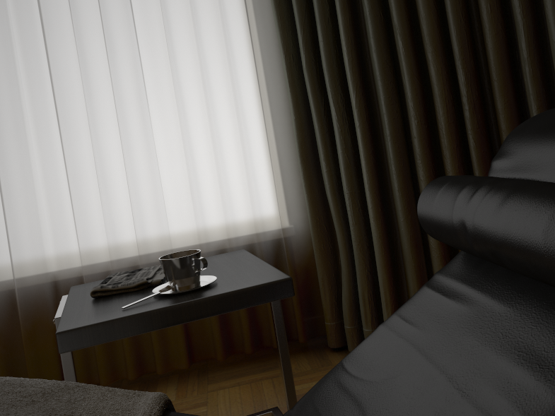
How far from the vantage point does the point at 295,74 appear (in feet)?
7.52

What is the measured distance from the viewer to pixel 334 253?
240 centimetres

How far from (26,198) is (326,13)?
4.19ft

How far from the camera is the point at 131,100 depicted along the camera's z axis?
235cm

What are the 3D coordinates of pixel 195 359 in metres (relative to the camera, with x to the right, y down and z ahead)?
(-0.31, 0.57, 2.49)

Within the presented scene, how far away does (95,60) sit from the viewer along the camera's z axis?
234 cm

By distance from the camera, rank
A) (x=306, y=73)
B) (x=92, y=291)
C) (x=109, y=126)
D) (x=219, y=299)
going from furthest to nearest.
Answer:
(x=109, y=126), (x=306, y=73), (x=92, y=291), (x=219, y=299)

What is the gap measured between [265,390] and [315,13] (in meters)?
1.31

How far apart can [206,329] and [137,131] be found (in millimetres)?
803

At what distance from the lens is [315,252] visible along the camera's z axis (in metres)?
2.39

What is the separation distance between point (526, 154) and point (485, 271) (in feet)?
0.72

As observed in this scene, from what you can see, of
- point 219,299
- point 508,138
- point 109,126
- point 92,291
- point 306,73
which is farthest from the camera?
point 109,126

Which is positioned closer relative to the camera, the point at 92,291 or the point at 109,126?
the point at 92,291

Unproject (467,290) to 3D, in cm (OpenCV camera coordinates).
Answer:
(32, 14, 105)

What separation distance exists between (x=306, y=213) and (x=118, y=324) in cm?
124

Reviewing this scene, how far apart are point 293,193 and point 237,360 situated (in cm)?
69

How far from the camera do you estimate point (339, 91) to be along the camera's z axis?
2.16m

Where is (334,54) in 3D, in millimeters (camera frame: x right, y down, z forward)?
(202, -540, 2156)

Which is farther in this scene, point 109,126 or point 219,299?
point 109,126

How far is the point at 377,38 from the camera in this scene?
6.63ft

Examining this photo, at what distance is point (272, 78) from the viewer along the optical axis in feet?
7.87

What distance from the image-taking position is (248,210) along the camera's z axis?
2.45 metres

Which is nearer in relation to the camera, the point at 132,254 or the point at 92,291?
the point at 92,291
